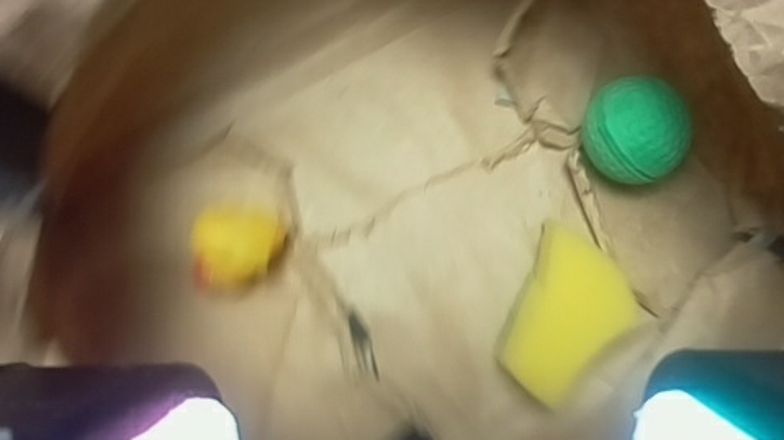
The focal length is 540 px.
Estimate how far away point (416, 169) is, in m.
0.224
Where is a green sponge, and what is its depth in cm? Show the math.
Pixel: (637, 131)
Edge pixels: (580, 130), (691, 130)
Size in pixels = 691 - 580 = 111 px
Real size ≈ 4.0 cm
Distance from the camera = focal length * real size / size in pixels = 540 * 4.0 / 111 = 19.5 cm
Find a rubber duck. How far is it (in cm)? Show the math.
Pixel: (238, 246)
Edge pixels: (190, 245), (287, 245)
Size in pixels = 287 - 190 = 97 px
Real size ≈ 3.7 cm
Distance from the camera = focal length * real size / size in pixels = 540 * 3.7 / 97 = 20.6 cm
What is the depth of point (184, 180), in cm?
22.2
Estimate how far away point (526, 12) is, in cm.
22.8
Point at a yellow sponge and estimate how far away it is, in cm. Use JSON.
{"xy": [567, 313], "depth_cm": 19.5}
